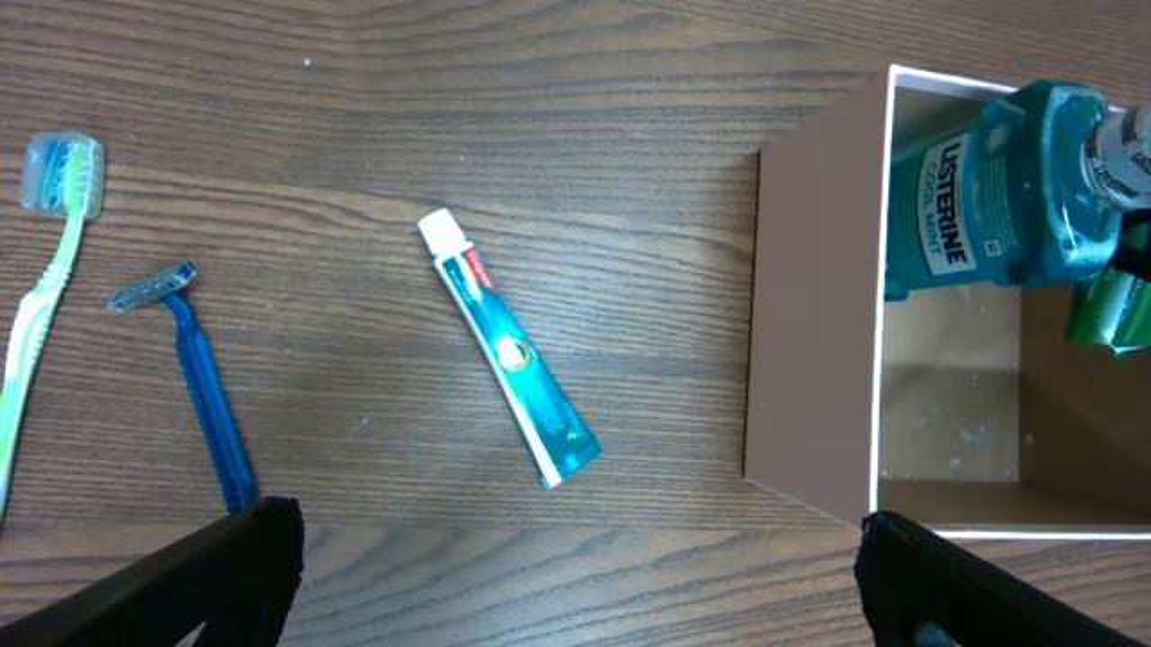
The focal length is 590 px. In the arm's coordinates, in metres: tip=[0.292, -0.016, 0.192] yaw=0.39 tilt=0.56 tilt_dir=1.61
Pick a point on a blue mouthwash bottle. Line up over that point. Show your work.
Blue mouthwash bottle: at (1013, 194)
Spot straight below the gripper: (491, 417)
Error right in the image ≈ 0.181 m
Error up in the image ≈ 0.091 m
Image right, in the arm's axes = (cos(yaw), sin(yaw)) = (cos(0.39), sin(0.39)) = (0.925, 0.380)
Image up, in the arm's axes = (-sin(yaw), cos(yaw)) = (-0.380, 0.925)
Move = error right · image right + error up · image up = 0.181 · (0.925, 0.380) + 0.091 · (-0.380, 0.925) = (0.133, 0.153) m
New position = tip + move = (0.292, -0.016) + (0.133, 0.153) = (0.425, 0.137) m
Distance to move = √(0.133² + 0.153²) = 0.203 m
Already lined up (within 0.02 m)? 0.203 ≥ 0.02, so no
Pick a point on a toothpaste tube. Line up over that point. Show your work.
Toothpaste tube: at (565, 448)
Spot straight below the gripper: (491, 417)
Error right in the image ≈ 0.036 m
Error up in the image ≈ -0.015 m
Image right, in the arm's axes = (cos(yaw), sin(yaw)) = (cos(0.39), sin(0.39)) = (0.925, 0.380)
Image up, in the arm's axes = (-sin(yaw), cos(yaw)) = (-0.380, 0.925)
Move = error right · image right + error up · image up = 0.036 · (0.925, 0.380) + (-0.015) · (-0.380, 0.925) = (0.039, 0.000) m
New position = tip + move = (0.292, -0.016) + (0.039, 0.000) = (0.331, -0.016) m
Distance to move = √(0.039² + 0.000²) = 0.039 m
Already lined up (within 0.02 m)? 0.039 ≥ 0.02, so no
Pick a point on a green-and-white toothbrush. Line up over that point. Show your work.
Green-and-white toothbrush: at (62, 186)
Spot straight below the gripper: (491, 417)
Error right in the image ≈ -0.185 m
Error up in the image ≈ 0.101 m
Image right, in the arm's axes = (cos(yaw), sin(yaw)) = (cos(0.39), sin(0.39)) = (0.925, 0.380)
Image up, in the arm's axes = (-sin(yaw), cos(yaw)) = (-0.380, 0.925)
Move = error right · image right + error up · image up = -0.185 · (0.925, 0.380) + 0.101 · (-0.380, 0.925) = (-0.210, 0.023) m
New position = tip + move = (0.292, -0.016) + (-0.210, 0.023) = (0.082, 0.007) m
Distance to move = √((-0.210)² + 0.023²) = 0.211 m
Already lined up (within 0.02 m)? 0.211 ≥ 0.02, so no
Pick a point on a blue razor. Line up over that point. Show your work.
Blue razor: at (162, 286)
Spot straight below the gripper: (491, 417)
Error right in the image ≈ -0.146 m
Error up in the image ≈ 0.059 m
Image right, in the arm's axes = (cos(yaw), sin(yaw)) = (cos(0.39), sin(0.39)) = (0.925, 0.380)
Image up, in the arm's axes = (-sin(yaw), cos(yaw)) = (-0.380, 0.925)
Move = error right · image right + error up · image up = -0.146 · (0.925, 0.380) + 0.059 · (-0.380, 0.925) = (-0.157, -0.001) m
New position = tip + move = (0.292, -0.016) + (-0.157, -0.001) = (0.135, -0.017) m
Distance to move = √((-0.157)² + (-0.001)²) = 0.157 m
Already lined up (within 0.02 m)? 0.157 ≥ 0.02, so no
